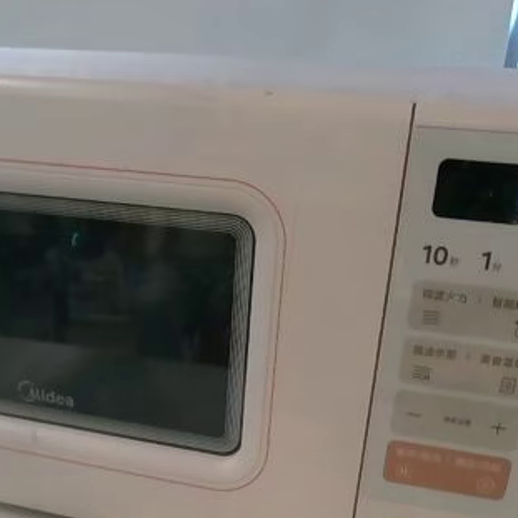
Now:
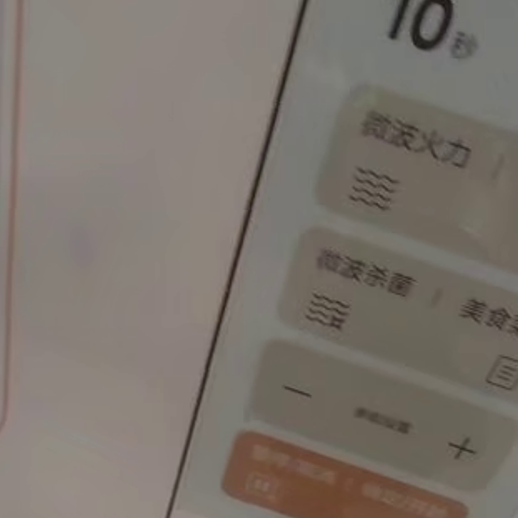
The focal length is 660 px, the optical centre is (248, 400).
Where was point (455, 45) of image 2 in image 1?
[451, 261]
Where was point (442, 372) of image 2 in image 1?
[479, 391]
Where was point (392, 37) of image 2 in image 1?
[427, 263]
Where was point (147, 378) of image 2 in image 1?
[340, 423]
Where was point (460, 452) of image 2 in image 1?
[498, 430]
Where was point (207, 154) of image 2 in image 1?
[360, 316]
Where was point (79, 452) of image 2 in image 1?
[305, 473]
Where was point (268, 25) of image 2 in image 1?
[379, 266]
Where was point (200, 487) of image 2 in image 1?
[372, 479]
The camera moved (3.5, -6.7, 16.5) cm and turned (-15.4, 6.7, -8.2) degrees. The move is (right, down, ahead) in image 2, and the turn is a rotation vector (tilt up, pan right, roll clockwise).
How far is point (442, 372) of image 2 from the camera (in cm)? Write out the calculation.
In image 1: (479, 391)
Lens distortion: small
With the camera's turn undone = (479, 391) rotated by (15.4, -6.7, 8.2) degrees = (413, 241)
Parallax in y = 241 − 372 = -131 px
Pixels from centre = 241 − 400 = -159 px
Depth = (focal length × move down − pixels from centre × move ahead) / parallax = (660 × (-6.7) − (-159) × 16.5) / (-131) = (-4422 − (-2623.5)) / (-131) = -1798.5 / (-131) = 13.7 cm
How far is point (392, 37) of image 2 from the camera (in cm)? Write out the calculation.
In image 1: (427, 263)
Lens distortion: small
With the camera's turn undone = (427, 263) rotated by (15.4, -6.7, 8.2) degrees = (391, 94)
Parallax in y = 94 − 37 = 57 px
Pixels from centre = 94 − 400 = -306 px
Depth = (focal length × move down − pixels from centre × move ahead) / parallax = (660 × (-6.7) − (-306) × 16.5) / 57 = (-4422 − (-5049)) / 57 = 627 / 57 = 11.0 cm
